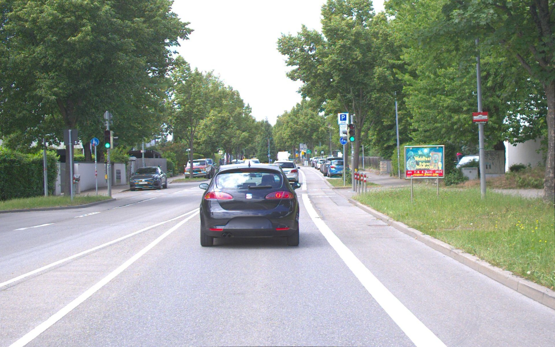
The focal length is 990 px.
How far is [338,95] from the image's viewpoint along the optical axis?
56.0 meters

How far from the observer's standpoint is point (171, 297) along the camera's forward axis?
10.8m

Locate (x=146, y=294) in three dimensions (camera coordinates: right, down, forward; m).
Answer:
(-1.43, 1.38, 11.02)

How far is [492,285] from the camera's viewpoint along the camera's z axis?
1205 cm

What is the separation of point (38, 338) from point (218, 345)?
5.07ft

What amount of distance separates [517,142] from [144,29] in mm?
23415

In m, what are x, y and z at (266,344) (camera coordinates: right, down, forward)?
(-0.08, 1.41, 8.06)

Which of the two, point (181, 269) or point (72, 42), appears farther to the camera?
point (72, 42)

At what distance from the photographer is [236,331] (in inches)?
343

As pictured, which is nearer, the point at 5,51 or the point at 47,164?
the point at 5,51

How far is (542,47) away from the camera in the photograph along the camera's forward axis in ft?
77.9

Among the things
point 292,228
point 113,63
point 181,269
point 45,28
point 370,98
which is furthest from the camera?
point 370,98

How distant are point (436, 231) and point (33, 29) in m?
23.1

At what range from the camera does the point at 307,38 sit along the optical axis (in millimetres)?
54351

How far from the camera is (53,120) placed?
1525 inches

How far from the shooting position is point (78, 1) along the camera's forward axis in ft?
115

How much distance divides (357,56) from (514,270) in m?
39.8

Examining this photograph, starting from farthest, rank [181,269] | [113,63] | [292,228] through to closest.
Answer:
[113,63] > [292,228] > [181,269]

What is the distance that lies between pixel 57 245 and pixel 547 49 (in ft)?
39.5

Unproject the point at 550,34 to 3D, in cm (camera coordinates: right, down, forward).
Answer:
(690, -338, 2492)

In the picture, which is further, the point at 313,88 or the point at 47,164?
the point at 313,88

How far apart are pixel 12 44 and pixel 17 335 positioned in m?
30.1

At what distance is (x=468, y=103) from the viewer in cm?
4267
